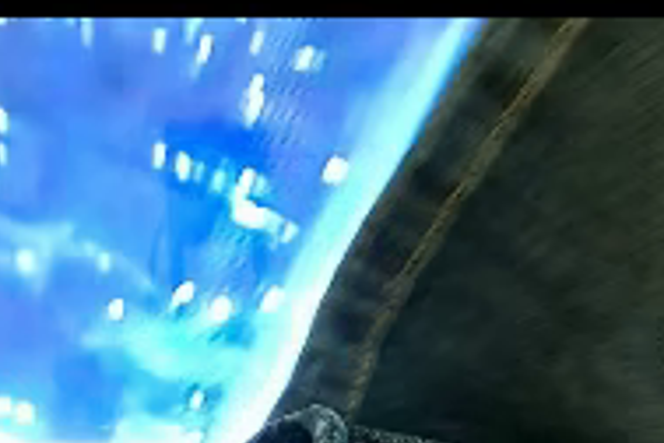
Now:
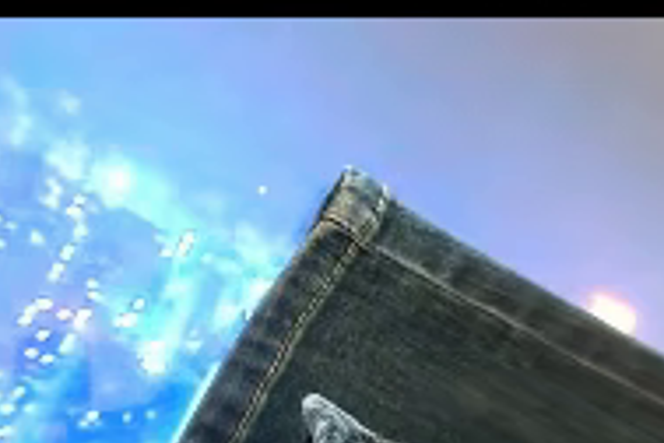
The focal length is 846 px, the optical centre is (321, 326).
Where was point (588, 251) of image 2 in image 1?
out of view
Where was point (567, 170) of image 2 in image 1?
out of view
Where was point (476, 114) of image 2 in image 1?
out of view
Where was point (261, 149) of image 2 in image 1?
out of view
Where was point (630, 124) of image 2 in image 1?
out of view
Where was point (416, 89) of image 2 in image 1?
out of view
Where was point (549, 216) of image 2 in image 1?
out of view
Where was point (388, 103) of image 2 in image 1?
out of view
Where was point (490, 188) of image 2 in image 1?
out of view
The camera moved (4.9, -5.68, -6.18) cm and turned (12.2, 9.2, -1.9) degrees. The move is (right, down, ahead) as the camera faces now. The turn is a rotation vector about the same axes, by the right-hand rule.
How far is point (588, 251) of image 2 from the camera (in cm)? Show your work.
In image 1: out of view, so can't triangulate
Estimated depth ≈ 31.4 cm
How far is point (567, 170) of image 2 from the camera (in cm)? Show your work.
In image 1: out of view, so can't triangulate
Estimated depth ≈ 31.6 cm
